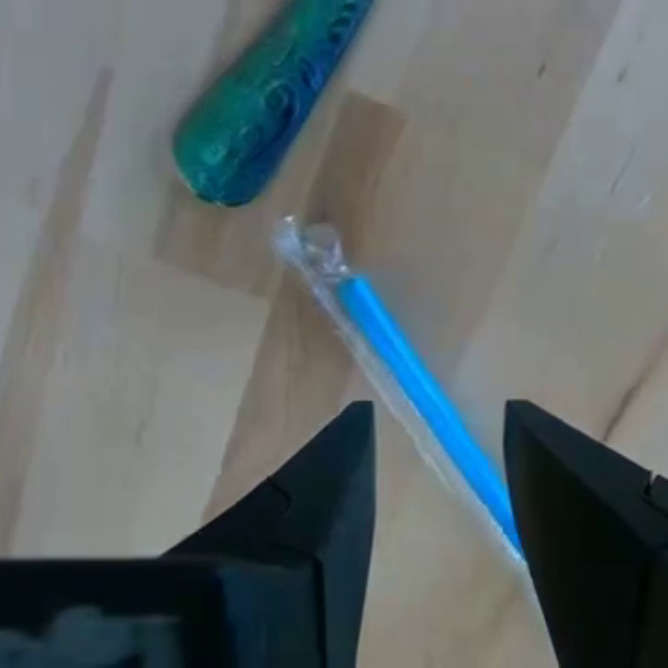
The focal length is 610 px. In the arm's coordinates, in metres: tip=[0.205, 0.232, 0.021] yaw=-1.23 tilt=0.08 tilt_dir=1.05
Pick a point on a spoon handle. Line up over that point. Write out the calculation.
Spoon handle: pixel (271, 101)
Where the gripper would land: (450, 372)
Gap right in the picture ~ -0.036 m
Gap up in the picture ~ 0.058 m
Picture right, in the arm's axes = (cos(yaw), sin(yaw)) = (cos(-1.23), sin(-1.23)) = (0.334, -0.942)
Picture up, in the arm's axes = (-sin(yaw), cos(yaw)) = (0.942, 0.334)
Move = gap right * picture right + gap up * picture up = -0.036 * (0.334, -0.942) + 0.058 * (0.942, 0.334) = (0.043, 0.053) m
Target = tip + move = (0.205, 0.232) + (0.043, 0.053) = (0.248, 0.285) m
Length of the move = sqrt(0.043**2 + 0.053**2) = 0.068 m
Lined up already (within 0.02 m)? 0.068 >= 0.02, so no
